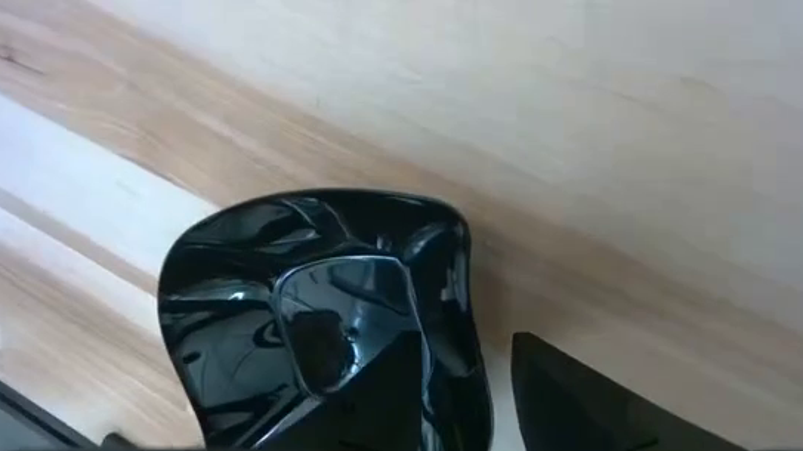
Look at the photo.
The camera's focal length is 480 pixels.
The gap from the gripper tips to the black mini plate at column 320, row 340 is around 3.4 cm.
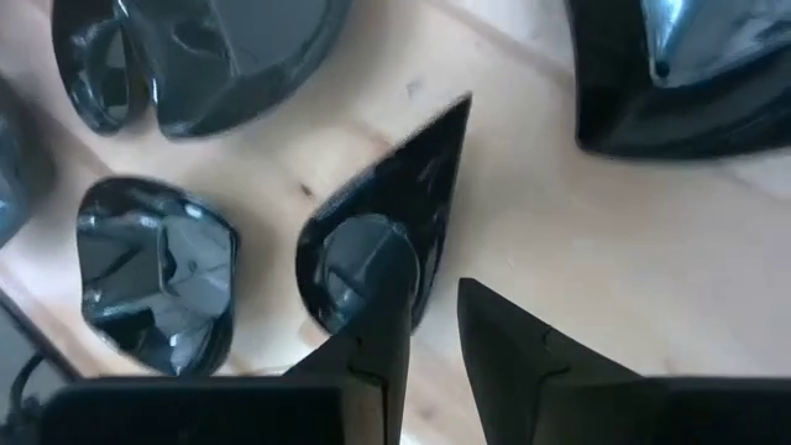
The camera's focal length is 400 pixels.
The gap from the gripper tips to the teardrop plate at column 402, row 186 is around 3.3 cm.
